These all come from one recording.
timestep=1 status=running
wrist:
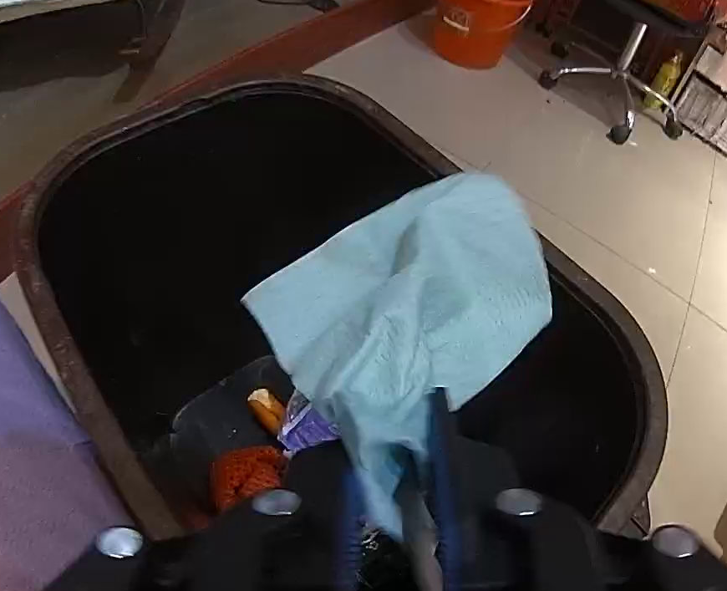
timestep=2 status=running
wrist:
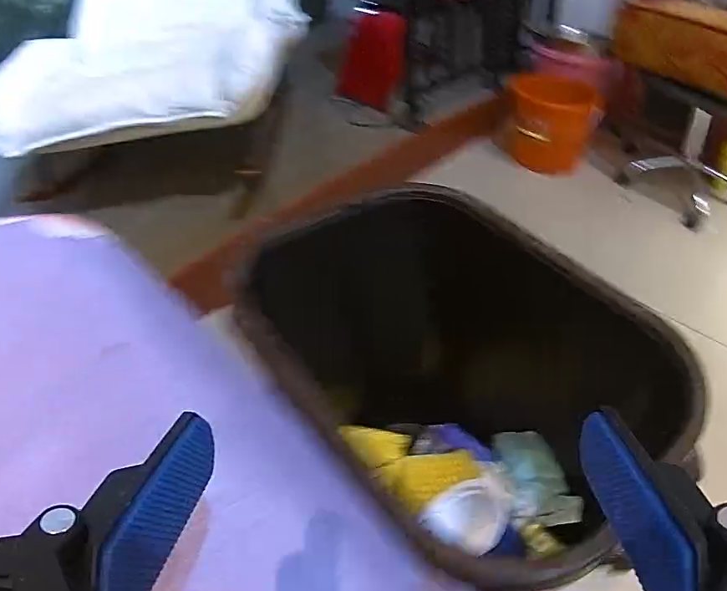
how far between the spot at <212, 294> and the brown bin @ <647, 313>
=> 969 millimetres
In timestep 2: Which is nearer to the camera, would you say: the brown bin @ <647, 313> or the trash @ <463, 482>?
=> the brown bin
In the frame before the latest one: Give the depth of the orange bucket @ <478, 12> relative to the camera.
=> 1253 millimetres
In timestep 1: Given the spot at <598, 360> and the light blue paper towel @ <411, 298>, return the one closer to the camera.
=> the light blue paper towel @ <411, 298>
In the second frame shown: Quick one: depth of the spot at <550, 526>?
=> 401 millimetres
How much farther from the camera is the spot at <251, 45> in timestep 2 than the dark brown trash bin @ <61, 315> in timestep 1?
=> 786 millimetres
